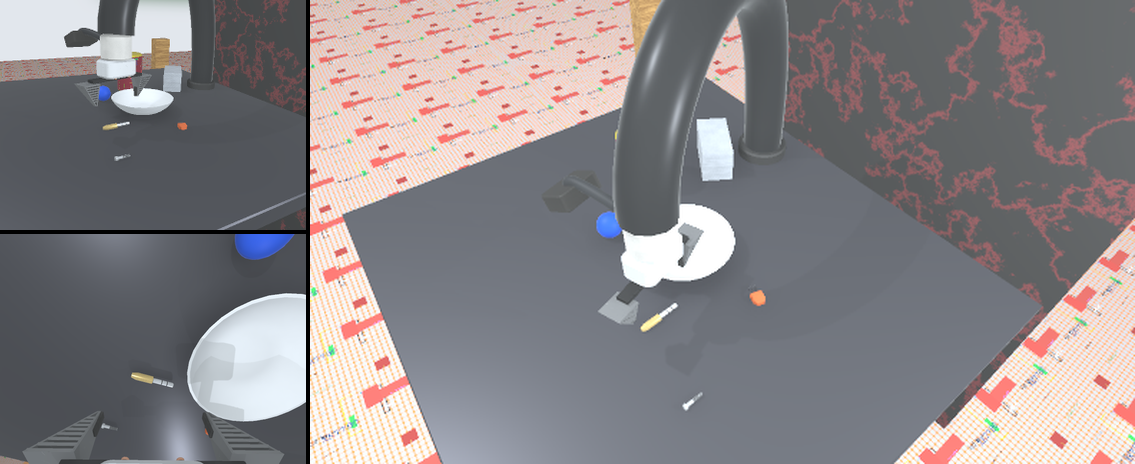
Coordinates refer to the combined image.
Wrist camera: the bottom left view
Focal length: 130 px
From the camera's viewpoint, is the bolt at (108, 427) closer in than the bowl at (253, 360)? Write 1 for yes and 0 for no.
0
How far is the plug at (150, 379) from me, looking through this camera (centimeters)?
17.9
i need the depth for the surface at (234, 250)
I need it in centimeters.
12.6
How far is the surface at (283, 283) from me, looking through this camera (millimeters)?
135
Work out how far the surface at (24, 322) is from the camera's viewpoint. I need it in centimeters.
16.4
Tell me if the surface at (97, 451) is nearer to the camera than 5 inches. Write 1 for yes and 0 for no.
0
